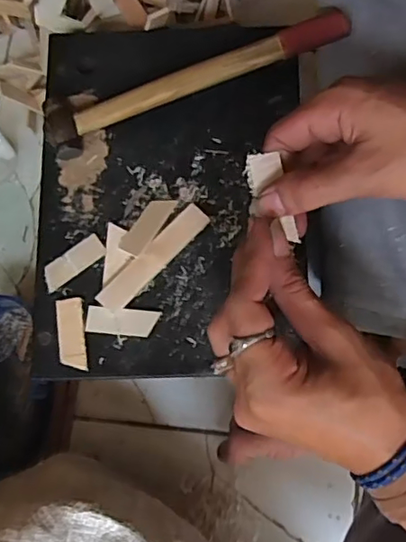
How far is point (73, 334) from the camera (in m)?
0.399
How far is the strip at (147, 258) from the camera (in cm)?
41.0
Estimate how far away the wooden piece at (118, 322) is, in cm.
40.3
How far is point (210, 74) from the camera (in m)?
0.405
